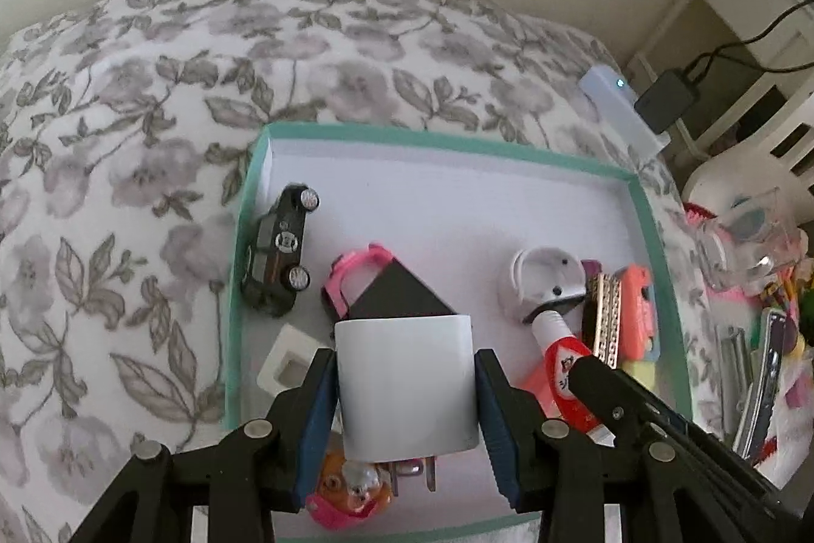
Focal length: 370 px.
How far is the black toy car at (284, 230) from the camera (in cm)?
19.3
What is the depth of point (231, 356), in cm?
16.2
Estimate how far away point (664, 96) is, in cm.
27.2
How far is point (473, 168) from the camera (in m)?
0.260
